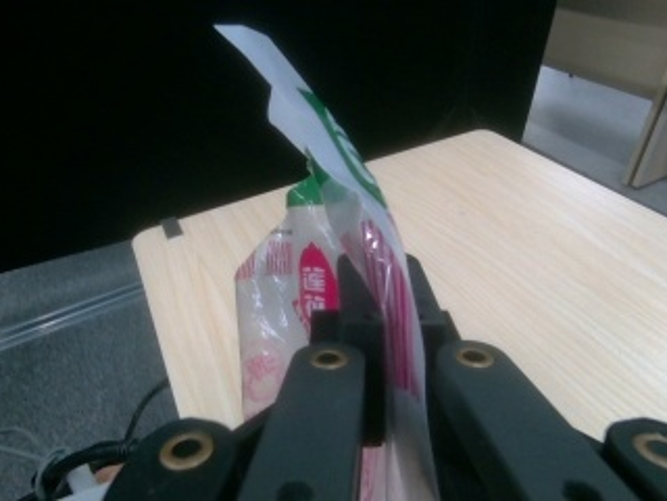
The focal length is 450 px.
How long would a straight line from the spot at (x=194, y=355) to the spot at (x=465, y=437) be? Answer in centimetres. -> roughly 39.9 centimetres
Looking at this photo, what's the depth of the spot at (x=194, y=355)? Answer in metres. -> Its depth is about 0.424 metres.
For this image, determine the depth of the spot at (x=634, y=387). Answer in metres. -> About 0.377 metres from the camera.
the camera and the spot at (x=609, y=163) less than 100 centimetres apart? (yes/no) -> No
